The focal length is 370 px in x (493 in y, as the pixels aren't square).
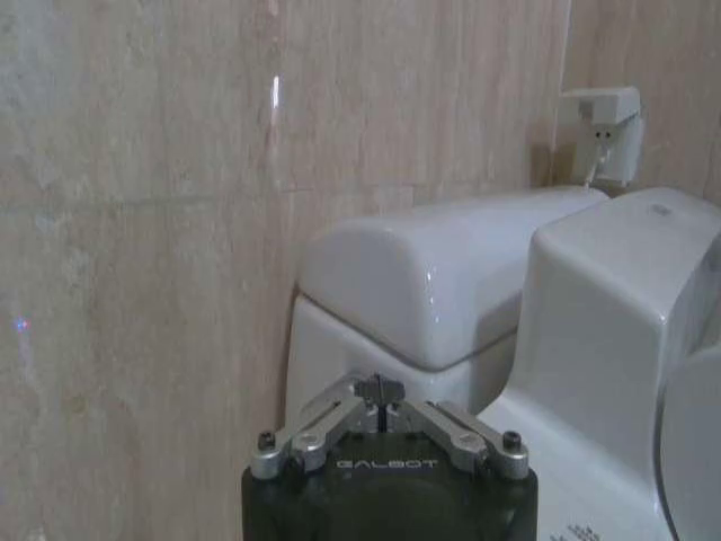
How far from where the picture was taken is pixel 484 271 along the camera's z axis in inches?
10.95

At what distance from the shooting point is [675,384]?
16.4cm

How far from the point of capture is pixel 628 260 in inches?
7.75

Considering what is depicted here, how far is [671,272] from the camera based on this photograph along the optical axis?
19.6 centimetres

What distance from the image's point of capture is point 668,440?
0.565 feet

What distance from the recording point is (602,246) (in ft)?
0.670
